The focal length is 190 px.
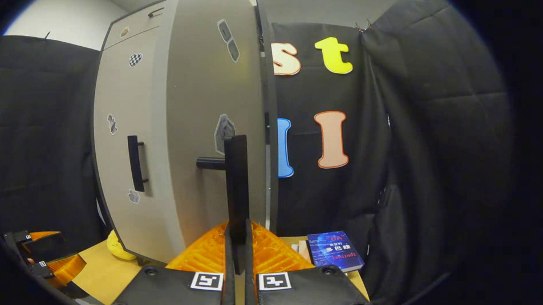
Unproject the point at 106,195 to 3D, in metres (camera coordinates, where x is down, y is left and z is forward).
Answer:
(0.157, 0.473, 0.362)

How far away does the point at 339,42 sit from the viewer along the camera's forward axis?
0.84 meters

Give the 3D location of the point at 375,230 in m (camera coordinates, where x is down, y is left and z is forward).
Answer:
(0.488, -0.601, 0.824)

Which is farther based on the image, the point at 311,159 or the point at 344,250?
the point at 311,159

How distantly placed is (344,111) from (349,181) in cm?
41.3

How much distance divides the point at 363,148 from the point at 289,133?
16.12 inches

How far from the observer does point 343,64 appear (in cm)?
85.7

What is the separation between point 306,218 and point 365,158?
19.01 inches

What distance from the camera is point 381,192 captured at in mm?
846

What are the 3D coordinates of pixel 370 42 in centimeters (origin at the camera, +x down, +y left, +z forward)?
(-68.0, -60.4, 74.7)

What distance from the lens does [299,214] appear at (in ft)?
3.10

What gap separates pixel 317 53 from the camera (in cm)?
86.0

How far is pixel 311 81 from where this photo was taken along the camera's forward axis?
2.877 feet

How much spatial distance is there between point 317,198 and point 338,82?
27.59 inches

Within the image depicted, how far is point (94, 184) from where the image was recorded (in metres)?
0.74

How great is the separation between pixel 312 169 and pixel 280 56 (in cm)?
70.0

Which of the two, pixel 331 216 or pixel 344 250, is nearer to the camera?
pixel 344 250

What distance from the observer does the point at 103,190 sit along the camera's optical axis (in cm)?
35.9

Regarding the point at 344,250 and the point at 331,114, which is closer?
the point at 344,250

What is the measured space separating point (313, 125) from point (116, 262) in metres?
1.18

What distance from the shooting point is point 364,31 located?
0.77 meters
